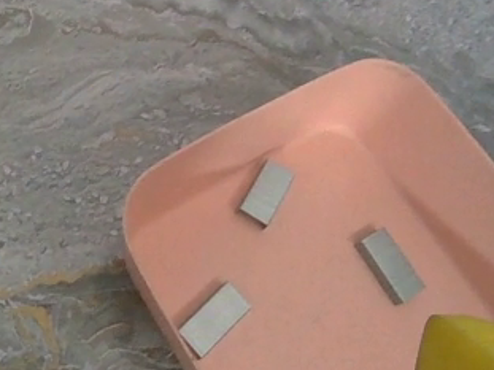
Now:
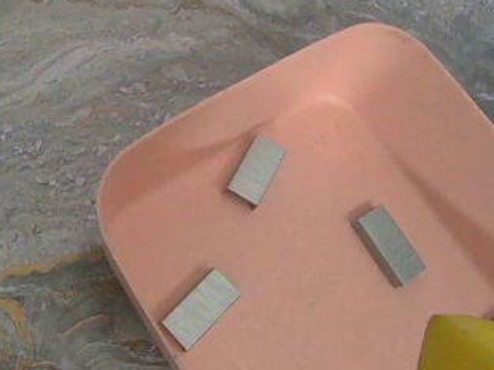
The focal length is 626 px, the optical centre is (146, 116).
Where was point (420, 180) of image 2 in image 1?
[419, 205]
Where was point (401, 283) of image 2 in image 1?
[401, 300]
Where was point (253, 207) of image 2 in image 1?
[264, 226]
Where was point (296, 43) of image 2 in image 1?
[305, 75]
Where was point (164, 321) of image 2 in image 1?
[181, 330]
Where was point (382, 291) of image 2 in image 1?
[383, 307]
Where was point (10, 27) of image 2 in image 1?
[41, 56]
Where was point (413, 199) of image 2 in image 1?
[413, 222]
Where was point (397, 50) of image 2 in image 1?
[398, 83]
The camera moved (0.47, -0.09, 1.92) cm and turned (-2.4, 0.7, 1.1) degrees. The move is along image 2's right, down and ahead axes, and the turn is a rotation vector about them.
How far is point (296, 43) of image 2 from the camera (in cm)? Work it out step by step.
Same point in image 1: (305, 75)
Lens distortion: small
Corrected for the turn = (305, 75) rotated by (2.4, -0.7, -1.1) degrees = (296, 46)
Parallax in y = 46 - 43 = 3 px, too small to triangulate
Depth by eye ≈ 25.9 cm
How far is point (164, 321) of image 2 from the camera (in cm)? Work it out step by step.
Same point in image 1: (181, 330)
Lens distortion: small
Corrected for the turn = (181, 330) rotated by (2.4, -0.7, -1.1) degrees = (177, 300)
Parallax in y = 300 - 321 = -21 px
Pixels from centre = 300 - 116 = 184 px
Depth = (focal length * move down - pixels from centre * move ahead) / parallax = (626 * (-0.09) - 184 * 1.92) / (-21) = (-56.34 - 353.28) / (-21) = -409.62 / (-21) = 19.5 cm
